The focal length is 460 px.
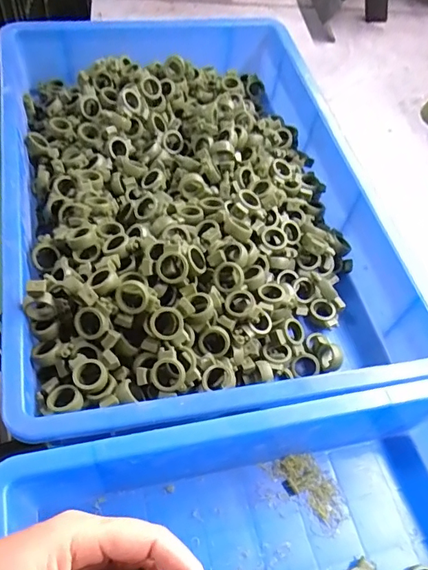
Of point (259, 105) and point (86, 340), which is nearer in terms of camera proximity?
point (86, 340)

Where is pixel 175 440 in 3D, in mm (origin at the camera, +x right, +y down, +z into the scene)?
(-27, 112, 314)

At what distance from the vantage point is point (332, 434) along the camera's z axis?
0.378 m

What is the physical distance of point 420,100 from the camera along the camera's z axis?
2.533 feet

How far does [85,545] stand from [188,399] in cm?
14.2

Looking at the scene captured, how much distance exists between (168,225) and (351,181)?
8.68 inches

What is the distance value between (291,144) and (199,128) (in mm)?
115

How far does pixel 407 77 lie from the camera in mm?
806

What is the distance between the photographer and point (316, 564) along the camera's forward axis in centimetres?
33.6

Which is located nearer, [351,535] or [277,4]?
[351,535]

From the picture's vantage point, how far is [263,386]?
1.157 ft

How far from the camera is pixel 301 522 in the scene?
14.00 inches

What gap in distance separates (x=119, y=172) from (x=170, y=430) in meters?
0.317

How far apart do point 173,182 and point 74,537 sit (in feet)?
1.298

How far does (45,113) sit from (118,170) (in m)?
0.145

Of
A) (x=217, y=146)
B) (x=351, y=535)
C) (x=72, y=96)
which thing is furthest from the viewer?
(x=72, y=96)

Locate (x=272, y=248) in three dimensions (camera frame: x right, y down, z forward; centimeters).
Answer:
(5.7, -3.2, 46.7)

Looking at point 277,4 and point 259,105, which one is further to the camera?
point 277,4

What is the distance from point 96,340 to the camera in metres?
0.368

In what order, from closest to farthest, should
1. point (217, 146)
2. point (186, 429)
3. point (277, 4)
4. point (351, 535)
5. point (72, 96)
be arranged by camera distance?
point (186, 429), point (351, 535), point (217, 146), point (72, 96), point (277, 4)

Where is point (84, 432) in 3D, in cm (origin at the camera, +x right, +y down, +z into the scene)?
(-9.2, 10.6, 31.2)

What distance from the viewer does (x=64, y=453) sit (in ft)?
0.972

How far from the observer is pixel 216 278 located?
417 mm
